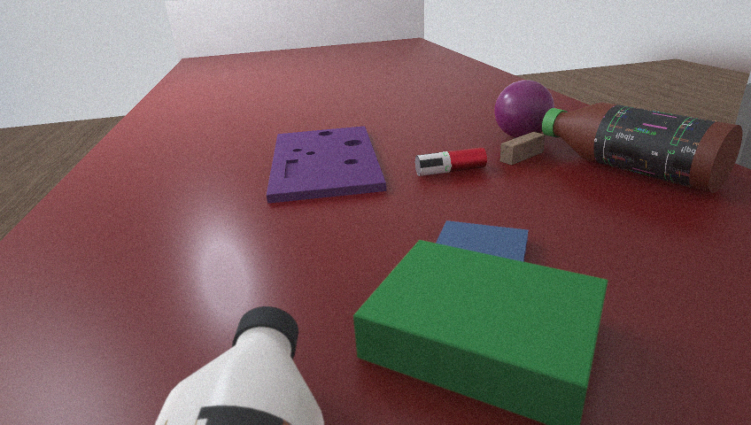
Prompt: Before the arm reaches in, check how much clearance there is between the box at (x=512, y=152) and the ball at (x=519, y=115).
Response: about 13mm

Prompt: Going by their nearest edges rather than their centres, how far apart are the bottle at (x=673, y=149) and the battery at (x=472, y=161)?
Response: about 79mm

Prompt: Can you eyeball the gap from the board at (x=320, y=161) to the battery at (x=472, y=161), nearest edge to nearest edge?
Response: about 36mm

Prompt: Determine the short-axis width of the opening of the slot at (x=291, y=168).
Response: about 13mm

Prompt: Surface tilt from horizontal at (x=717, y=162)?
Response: about 89 deg

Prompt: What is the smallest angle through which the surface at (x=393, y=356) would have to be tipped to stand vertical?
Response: about 0 deg

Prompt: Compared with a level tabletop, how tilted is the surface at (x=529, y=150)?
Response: about 90 deg

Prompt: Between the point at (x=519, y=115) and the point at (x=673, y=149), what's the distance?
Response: about 165mm

